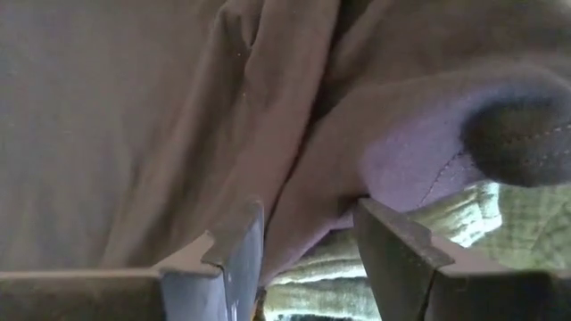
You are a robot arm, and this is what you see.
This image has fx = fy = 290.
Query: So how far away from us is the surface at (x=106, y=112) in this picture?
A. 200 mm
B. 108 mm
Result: A
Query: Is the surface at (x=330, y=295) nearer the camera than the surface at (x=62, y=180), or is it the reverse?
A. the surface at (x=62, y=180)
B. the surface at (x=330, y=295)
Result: B
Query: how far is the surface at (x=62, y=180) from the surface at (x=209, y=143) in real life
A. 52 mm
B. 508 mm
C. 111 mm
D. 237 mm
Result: C
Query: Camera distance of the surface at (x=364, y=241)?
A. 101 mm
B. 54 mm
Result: A
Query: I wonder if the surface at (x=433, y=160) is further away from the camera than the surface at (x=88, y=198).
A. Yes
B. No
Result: B
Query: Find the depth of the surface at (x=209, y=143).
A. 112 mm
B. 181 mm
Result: B
